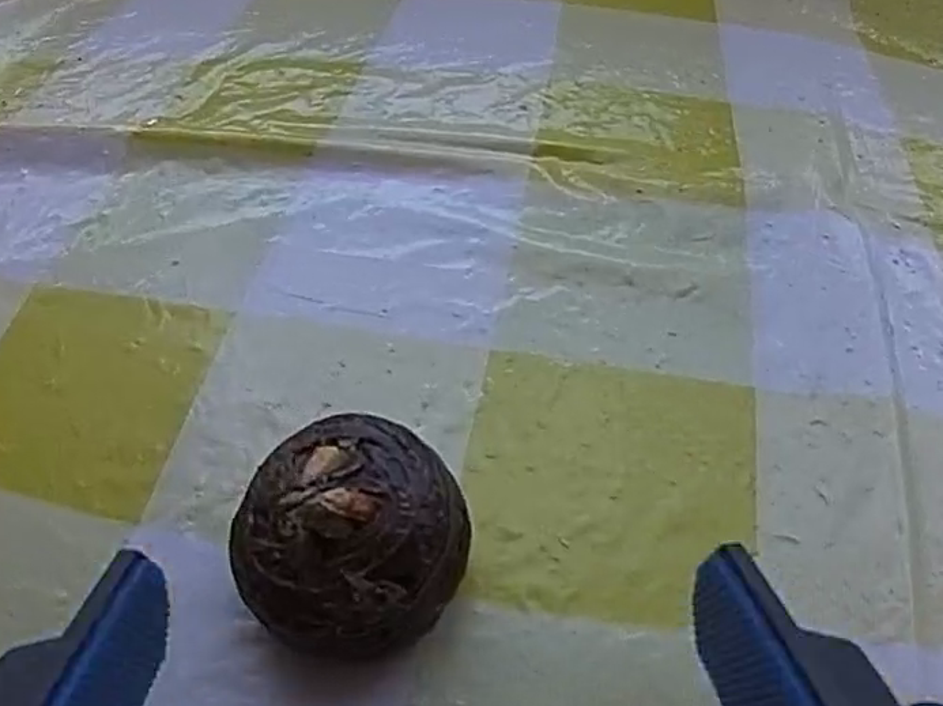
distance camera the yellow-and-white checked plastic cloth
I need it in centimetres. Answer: Approx. 24.5 cm
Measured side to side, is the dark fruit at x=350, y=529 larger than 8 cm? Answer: No
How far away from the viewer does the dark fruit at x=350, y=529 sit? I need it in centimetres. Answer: Approx. 12.5 cm
